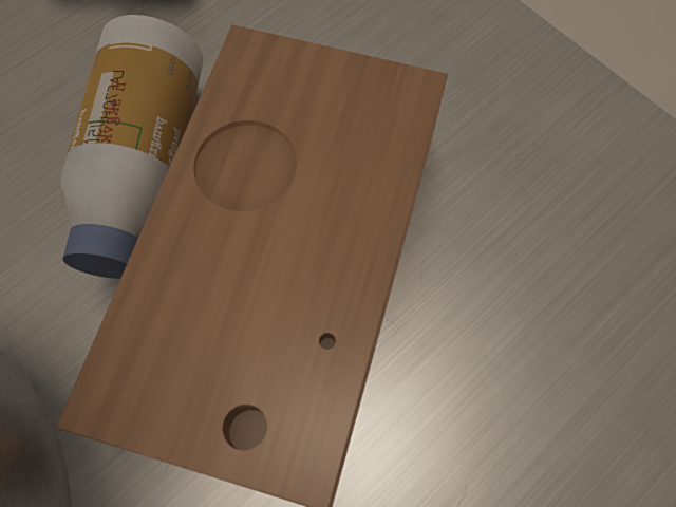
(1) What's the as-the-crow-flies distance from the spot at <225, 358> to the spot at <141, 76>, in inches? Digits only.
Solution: 5.2
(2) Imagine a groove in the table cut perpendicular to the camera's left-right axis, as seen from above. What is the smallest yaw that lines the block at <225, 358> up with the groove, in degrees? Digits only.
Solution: 18
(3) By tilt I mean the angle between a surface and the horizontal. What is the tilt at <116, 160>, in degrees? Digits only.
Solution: 15
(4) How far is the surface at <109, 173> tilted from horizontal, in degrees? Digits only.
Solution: 28
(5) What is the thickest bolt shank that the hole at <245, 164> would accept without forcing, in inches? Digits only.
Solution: 1.6
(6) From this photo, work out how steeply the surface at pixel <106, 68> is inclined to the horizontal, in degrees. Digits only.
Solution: 22
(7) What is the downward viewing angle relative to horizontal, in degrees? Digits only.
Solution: 69
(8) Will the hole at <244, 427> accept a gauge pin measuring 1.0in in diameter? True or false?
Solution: False.
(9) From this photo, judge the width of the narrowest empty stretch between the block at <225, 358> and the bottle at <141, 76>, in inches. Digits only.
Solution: 0.2
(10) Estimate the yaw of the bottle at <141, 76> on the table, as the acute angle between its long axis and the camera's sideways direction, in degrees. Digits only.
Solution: 85
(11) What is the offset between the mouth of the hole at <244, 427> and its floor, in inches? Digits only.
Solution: 0.6
